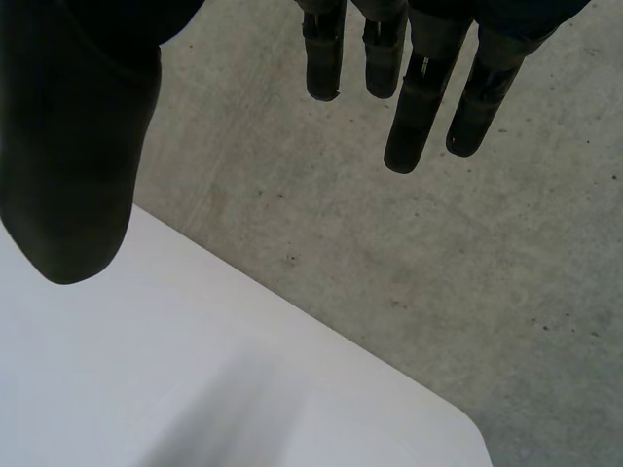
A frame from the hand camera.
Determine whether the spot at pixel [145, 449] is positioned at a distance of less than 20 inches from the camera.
yes
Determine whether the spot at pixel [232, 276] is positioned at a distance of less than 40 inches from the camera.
yes
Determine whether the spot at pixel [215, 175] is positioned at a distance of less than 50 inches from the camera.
yes
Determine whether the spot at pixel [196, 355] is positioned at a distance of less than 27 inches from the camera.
yes
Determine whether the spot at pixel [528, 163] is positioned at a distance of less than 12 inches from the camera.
no
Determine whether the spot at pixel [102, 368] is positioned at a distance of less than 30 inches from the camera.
yes
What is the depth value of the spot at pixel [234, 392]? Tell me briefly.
It's roughly 18.3 inches from the lens.
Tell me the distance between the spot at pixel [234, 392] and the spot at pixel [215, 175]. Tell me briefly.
roughly 15.7 inches
